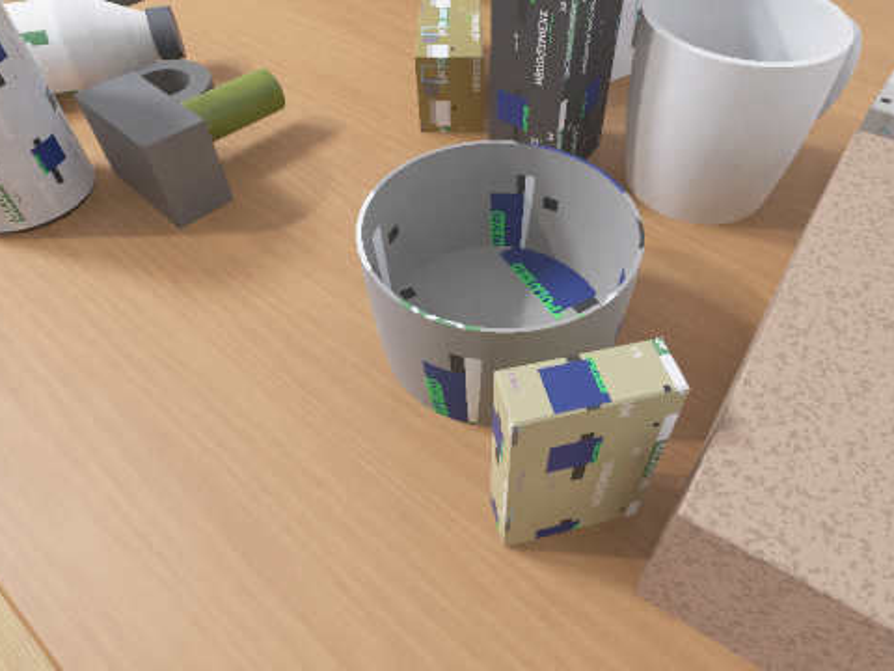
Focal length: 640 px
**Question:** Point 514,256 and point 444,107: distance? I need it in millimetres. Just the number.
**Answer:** 117

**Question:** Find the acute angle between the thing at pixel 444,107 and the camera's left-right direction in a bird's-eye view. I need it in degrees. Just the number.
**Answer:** 89

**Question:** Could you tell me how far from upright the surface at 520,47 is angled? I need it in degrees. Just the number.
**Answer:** 0

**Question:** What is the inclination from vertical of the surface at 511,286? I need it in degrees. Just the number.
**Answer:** 90

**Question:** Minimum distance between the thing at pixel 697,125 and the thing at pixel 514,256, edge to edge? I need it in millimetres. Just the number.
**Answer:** 57

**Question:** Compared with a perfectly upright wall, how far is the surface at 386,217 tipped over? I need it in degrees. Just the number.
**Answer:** 1

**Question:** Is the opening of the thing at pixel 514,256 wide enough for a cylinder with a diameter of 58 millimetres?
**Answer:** yes

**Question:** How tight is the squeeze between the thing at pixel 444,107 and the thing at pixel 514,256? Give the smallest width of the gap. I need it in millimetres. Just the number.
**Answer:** 99

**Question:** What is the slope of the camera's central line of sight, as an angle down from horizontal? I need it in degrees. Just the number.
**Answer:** 50

